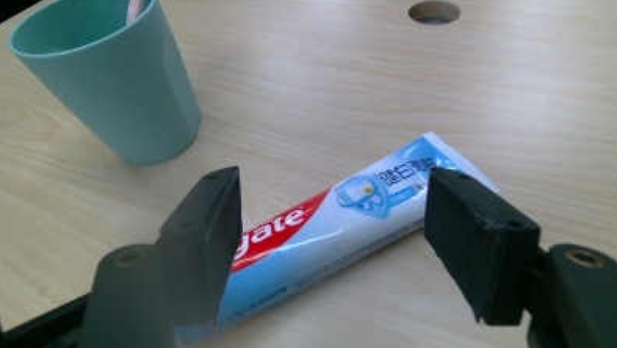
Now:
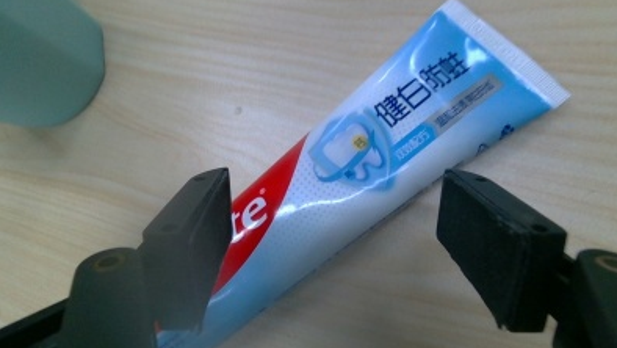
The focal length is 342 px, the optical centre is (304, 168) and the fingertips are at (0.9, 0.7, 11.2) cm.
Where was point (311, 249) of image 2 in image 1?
[328, 247]
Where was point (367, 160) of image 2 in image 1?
[372, 200]
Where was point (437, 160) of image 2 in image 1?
[417, 208]
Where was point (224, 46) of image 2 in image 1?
[283, 137]
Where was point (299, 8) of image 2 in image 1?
[335, 125]
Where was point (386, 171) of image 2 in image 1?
[383, 207]
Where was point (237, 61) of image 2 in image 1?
[289, 147]
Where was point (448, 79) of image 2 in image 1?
[426, 168]
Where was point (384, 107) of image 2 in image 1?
[385, 175]
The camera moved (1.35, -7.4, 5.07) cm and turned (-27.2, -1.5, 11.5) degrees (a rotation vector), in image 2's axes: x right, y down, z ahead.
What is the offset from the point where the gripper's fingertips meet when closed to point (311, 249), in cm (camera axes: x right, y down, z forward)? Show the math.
Same point in image 1: (328, 247)
Lens distortion: small
With the camera's turn undone = (328, 247) rotated by (27.2, 1.5, -11.5) degrees = (336, 75)
Parallax in y = 75 - 249 = -174 px
Pixels from centre = 75 - 168 = -93 px
Depth = (focal length * move down - pixels from centre * move ahead) / parallax = (342 * (-7.4) - (-93) * 5.07) / (-174) = (-2530.8 - (-471.51)) / (-174) = -2059.29 / (-174) = 11.8 cm
Right of the camera = (x - centre x) * depth / focal length = (311 - 304) * 11.8 / 342 = 0.2 cm
Down from the camera = (y - centre y) * depth / focal length = (249 - 168) * 11.8 / 342 = 2.8 cm
Offset = (right, down, depth) - fingertips = (0.2, 2.8, 11.8) - (0.9, 0.7, 11.2) = (-0.7, 2.1, 0.6) cm
Is that point where the fingertips would close? no
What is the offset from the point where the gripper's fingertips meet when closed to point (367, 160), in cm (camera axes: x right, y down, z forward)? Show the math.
Same point in image 1: (372, 200)
Lens distortion: small
With the camera's turn undone = (372, 200) rotated by (27.2, 1.5, -11.5) degrees = (376, 14)
Parallax in y = 14 - 160 = -146 px
Pixels from centre = 14 - 168 = -154 px
Depth = (focal length * move down - pixels from centre * move ahead) / parallax = (342 * (-7.4) - (-154) * 5.07) / (-146) = (-2530.8 - (-780.78)) / (-146) = -1750.02 / (-146) = 12.0 cm
Right of the camera = (x - centre x) * depth / focal length = (367 - 304) * 12.0 / 342 = 2.2 cm
Down from the camera = (y - centre y) * depth / focal length = (160 - 168) * 12.0 / 342 = -0.3 cm
Offset = (right, down, depth) - fingertips = (2.2, -0.3, 12.0) - (0.9, 0.7, 11.2) = (1.3, -1.0, 0.8) cm
Is that point where the fingertips would close? maybe
